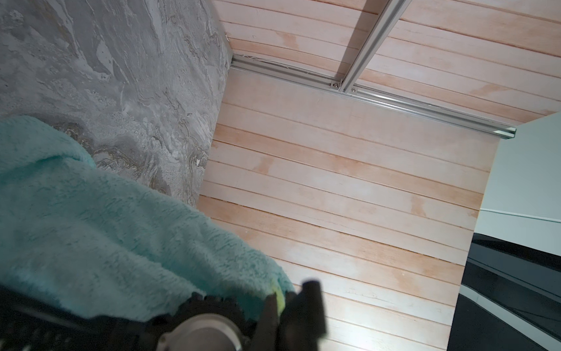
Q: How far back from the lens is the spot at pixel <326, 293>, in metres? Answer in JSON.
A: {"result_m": 0.750}
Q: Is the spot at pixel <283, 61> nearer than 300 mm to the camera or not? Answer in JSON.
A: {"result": false}
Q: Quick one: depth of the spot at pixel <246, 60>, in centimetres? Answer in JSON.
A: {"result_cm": 71.2}
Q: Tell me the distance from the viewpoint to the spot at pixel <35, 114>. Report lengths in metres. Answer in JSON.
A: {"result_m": 0.212}
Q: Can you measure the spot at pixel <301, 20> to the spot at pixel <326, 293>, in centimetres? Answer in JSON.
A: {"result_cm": 75.7}
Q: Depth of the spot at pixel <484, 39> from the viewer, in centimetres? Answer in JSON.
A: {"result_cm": 43.9}
